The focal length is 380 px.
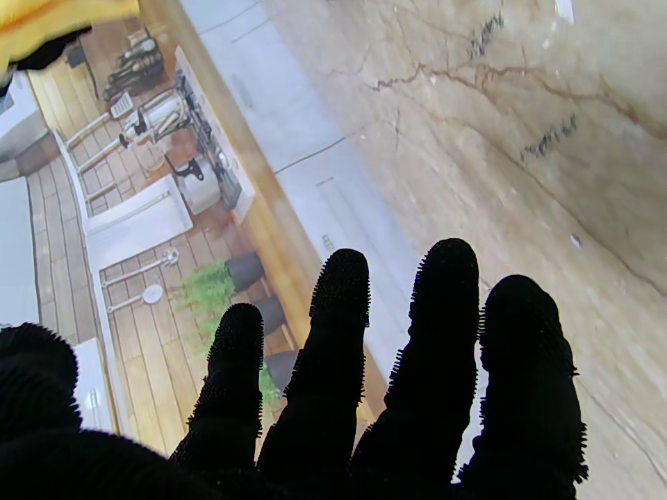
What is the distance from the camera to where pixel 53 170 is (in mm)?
659

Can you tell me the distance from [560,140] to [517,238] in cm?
8.3

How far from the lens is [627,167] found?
0.462 ft

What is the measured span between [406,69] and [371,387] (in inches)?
13.84

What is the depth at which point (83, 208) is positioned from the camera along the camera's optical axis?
2.037ft

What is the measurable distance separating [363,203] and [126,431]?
436mm

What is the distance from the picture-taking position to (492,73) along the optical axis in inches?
7.27

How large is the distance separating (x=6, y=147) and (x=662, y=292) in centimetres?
94.9

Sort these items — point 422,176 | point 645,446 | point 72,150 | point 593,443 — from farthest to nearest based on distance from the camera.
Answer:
point 72,150 → point 422,176 → point 593,443 → point 645,446

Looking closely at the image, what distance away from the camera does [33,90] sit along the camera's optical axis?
2.280ft

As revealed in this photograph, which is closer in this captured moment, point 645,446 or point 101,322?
point 645,446

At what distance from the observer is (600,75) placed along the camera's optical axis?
0.13 meters

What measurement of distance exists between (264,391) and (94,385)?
0.762 feet

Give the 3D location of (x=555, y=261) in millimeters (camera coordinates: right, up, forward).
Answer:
(116, -6, 210)

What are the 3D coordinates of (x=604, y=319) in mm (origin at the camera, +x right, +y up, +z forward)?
(130, -34, 194)

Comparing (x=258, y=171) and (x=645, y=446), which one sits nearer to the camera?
(x=645, y=446)

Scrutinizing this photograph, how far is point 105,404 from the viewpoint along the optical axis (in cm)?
46.4

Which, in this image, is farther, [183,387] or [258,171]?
[258,171]

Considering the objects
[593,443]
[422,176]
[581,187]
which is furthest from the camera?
[422,176]

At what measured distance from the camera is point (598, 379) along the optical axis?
0.23 meters

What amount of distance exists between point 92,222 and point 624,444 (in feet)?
2.32

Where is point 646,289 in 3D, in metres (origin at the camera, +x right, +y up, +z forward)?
(0.123, -0.016, 0.160)

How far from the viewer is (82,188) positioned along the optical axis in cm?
63.8
